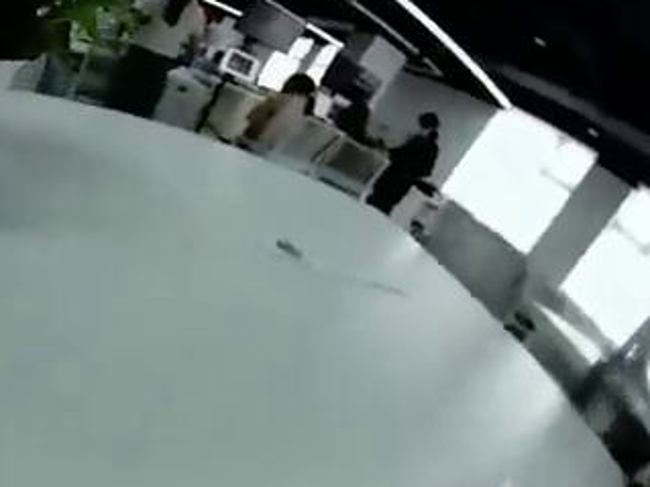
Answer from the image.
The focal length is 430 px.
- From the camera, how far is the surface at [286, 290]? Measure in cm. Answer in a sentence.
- The surface at [286, 290] lies at roughly 47.1 cm from the camera.
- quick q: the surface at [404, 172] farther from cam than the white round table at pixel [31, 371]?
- Yes
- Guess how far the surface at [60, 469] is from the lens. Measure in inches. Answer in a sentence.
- Measured from the camera, the surface at [60, 469] is 6.0 in away.
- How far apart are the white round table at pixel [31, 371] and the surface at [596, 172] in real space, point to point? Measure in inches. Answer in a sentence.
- The 3D distance between the white round table at pixel [31, 371] and the surface at [596, 172] comes to 216.8 in.
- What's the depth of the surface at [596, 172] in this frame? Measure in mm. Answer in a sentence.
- The distance from the camera to the surface at [596, 172] is 4416 mm.
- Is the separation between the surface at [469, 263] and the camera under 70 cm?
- No
